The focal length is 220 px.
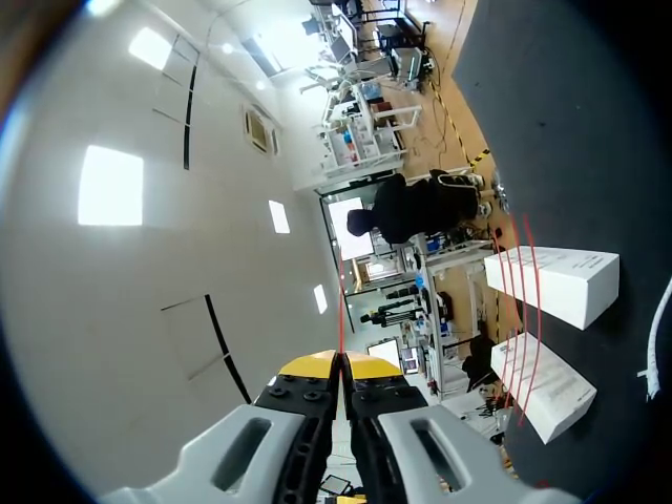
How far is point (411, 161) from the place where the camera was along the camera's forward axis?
3871mm

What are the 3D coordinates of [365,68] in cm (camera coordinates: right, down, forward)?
(28.3, -216.9, 185.5)

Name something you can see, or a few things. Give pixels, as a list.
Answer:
- thin tape (341, 327)

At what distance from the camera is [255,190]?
3.099m

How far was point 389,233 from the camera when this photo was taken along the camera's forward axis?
5.000 feet

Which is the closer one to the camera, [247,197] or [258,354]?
[258,354]

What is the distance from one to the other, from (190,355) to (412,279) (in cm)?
567.6

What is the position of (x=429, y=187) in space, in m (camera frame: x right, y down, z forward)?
(0.598, -0.470, 1.361)

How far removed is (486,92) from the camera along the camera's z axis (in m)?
0.293

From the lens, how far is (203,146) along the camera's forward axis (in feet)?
6.415

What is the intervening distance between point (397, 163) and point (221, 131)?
3.692 metres

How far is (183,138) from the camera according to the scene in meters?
1.617

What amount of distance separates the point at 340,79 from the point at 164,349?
3.215 m

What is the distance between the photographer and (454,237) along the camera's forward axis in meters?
2.563

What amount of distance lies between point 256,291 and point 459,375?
2.791m

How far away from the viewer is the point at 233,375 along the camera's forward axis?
1738mm

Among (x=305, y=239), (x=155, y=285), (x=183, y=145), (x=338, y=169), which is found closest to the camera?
(x=155, y=285)

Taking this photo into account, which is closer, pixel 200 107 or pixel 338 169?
pixel 200 107
